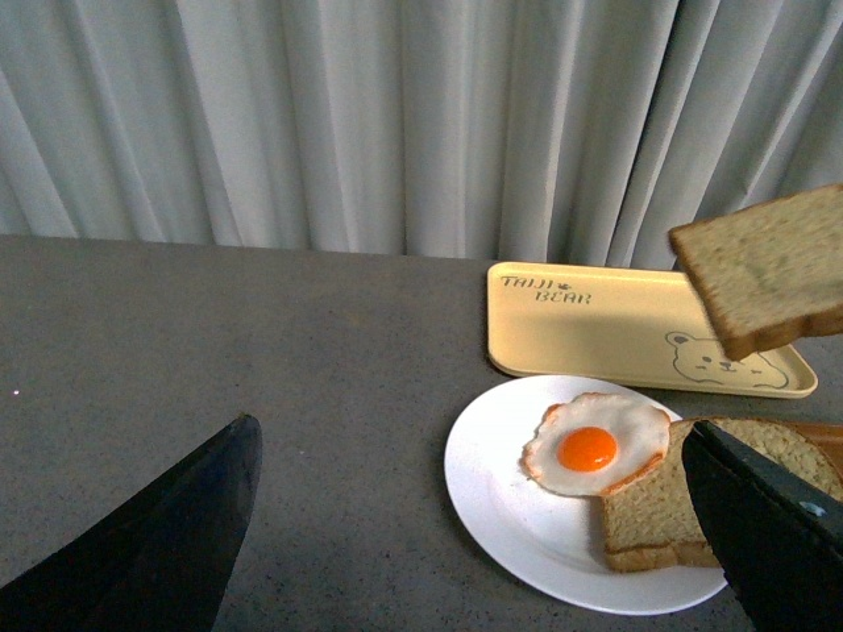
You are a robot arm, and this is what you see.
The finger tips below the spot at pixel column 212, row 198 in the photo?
Yes.
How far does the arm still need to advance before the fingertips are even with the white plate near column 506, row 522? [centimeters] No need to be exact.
Roughly 16cm.
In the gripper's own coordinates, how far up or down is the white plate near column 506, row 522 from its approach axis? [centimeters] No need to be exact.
22cm down.
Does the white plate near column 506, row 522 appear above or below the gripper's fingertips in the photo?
Below.
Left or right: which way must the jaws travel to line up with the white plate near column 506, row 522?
Right.
